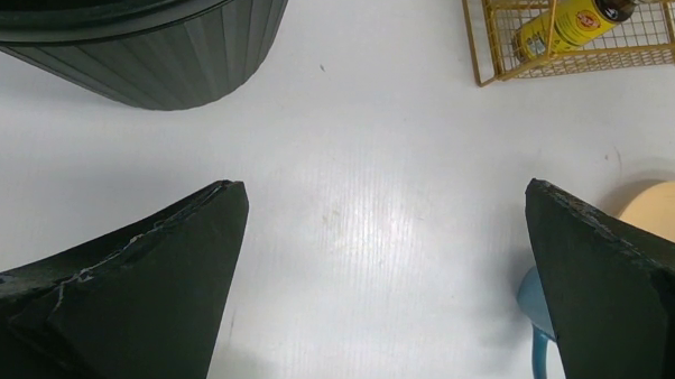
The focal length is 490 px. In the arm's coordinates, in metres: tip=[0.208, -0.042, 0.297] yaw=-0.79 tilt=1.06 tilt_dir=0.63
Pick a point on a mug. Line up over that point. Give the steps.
Mug: pixel (532, 301)
Spot straight below the gripper: (302, 206)
Error right in the picture: about 0.196 m
Error up in the picture: about -0.080 m
Picture right, in the arm's axes = (cos(yaw), sin(yaw)) = (cos(-0.79), sin(-0.79)) = (0.704, -0.710)
Picture up, in the arm's axes = (-sin(yaw), cos(yaw)) = (0.710, 0.704)
Move = error right * picture right + error up * picture up = 0.196 * (0.704, -0.710) + (-0.080) * (0.710, 0.704) = (0.081, -0.195) m
Target = tip + move = (0.208, -0.042) + (0.081, -0.195) = (0.289, -0.237) m
Distance to move = sqrt(0.081^2 + (-0.195)^2) = 0.211 m
Lined up before moving (within 0.02 m)? 0.211 >= 0.02, so no
